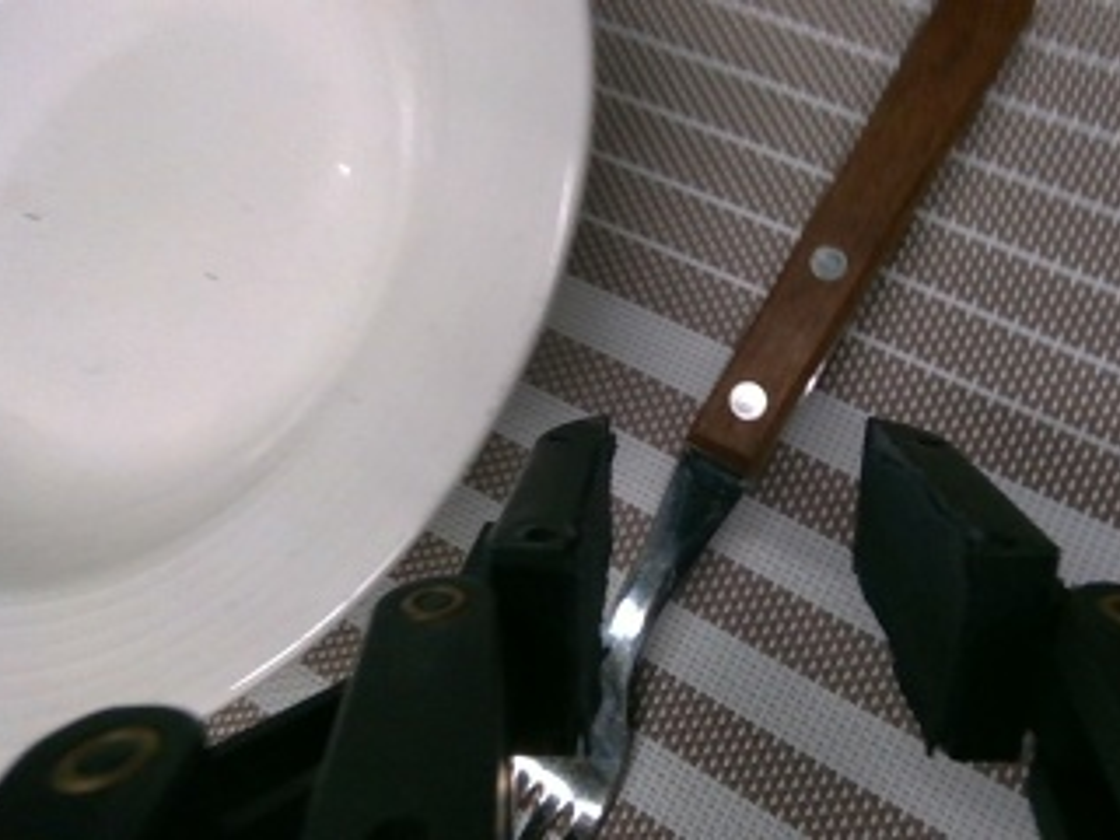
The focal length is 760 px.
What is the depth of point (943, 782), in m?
0.125
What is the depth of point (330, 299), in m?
0.152
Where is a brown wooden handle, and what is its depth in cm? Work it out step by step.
Location: (957, 50)
Endpoints: (820, 200), (896, 244)
Size in the image = √((896 - 820)² + (244 - 200)²) = 88 px
Actual size ≈ 1.5 cm
Depth = focal length · actual size / size in the image = 760 · 1.5 / 88 = 13.0 cm
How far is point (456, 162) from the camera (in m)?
0.130
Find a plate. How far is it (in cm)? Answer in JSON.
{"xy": [250, 187], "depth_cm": 16.0}
